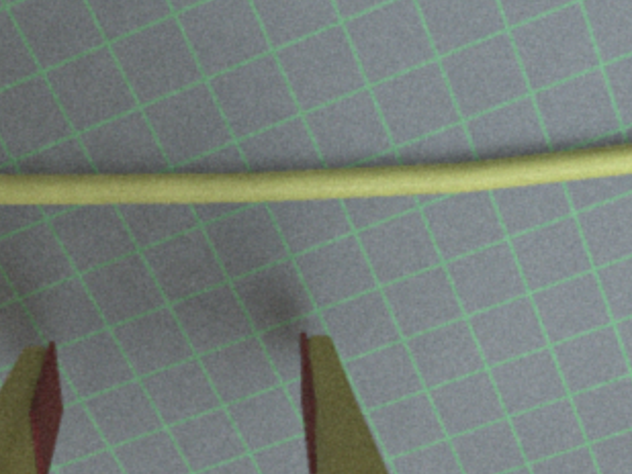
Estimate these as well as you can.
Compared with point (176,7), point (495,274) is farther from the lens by 0.9 in.
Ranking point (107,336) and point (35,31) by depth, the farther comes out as point (107,336).
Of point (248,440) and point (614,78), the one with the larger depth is point (248,440).
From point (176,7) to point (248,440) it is 2.9 in.
